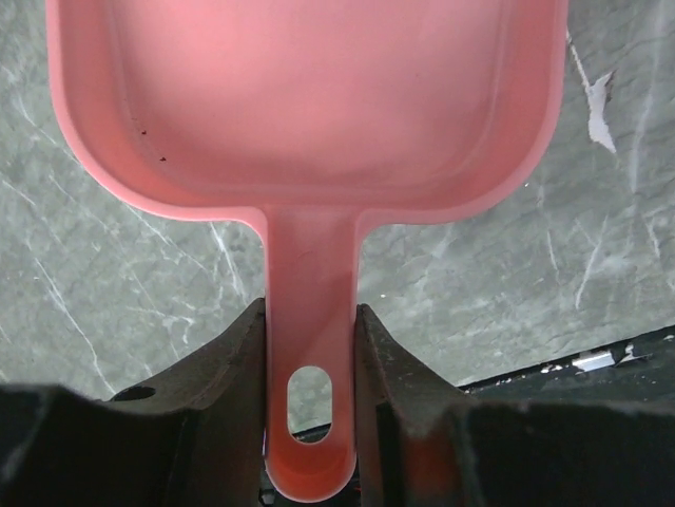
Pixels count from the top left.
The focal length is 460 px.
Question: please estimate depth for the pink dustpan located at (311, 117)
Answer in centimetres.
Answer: roughly 13.4 centimetres

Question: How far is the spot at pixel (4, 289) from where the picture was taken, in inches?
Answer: roughly 11.9 inches

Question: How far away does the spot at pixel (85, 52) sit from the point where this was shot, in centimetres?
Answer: roughly 12.1 centimetres

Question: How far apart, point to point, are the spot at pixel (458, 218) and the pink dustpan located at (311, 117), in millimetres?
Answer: roughly 52 millimetres

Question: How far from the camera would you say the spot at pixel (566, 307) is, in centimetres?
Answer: roughly 23.1 centimetres

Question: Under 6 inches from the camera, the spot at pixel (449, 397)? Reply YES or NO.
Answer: YES

